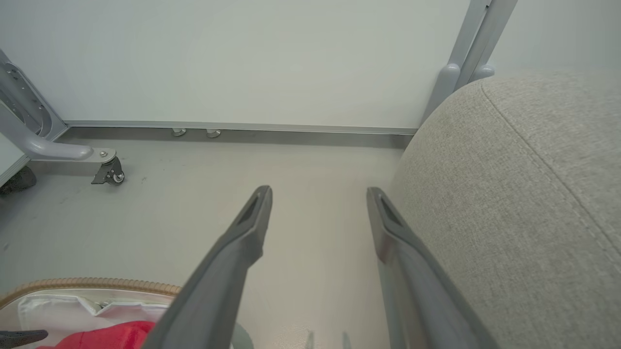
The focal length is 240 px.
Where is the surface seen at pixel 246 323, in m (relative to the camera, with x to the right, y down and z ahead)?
(-0.101, 0.236, 0.367)

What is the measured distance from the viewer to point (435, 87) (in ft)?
1.616

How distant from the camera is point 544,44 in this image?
0.422 meters

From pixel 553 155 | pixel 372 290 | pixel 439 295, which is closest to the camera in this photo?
pixel 439 295

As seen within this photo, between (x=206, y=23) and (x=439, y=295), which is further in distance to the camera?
(x=206, y=23)

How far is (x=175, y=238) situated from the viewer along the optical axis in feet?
1.520

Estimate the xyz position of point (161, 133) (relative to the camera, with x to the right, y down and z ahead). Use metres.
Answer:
(-0.435, -0.118, 0.682)

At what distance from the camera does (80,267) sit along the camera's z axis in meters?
0.421

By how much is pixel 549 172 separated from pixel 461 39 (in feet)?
1.317

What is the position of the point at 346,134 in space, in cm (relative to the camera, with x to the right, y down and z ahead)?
(10.4, -11.0, 68.0)

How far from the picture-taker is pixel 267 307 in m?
0.383

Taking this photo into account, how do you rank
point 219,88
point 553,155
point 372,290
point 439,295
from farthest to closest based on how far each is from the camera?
point 219,88
point 372,290
point 553,155
point 439,295

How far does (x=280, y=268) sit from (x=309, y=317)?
0.093m

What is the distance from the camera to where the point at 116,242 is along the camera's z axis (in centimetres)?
45.6

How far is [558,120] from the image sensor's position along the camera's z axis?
161 mm

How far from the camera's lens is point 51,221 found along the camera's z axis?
19.13 inches

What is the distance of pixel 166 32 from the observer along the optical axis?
1.448ft

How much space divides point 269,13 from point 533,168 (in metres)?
0.443

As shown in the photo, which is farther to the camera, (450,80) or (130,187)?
(130,187)

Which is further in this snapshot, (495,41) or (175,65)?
(175,65)

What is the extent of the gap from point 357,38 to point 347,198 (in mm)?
323

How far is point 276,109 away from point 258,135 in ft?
0.471

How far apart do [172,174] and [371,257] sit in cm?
49.8
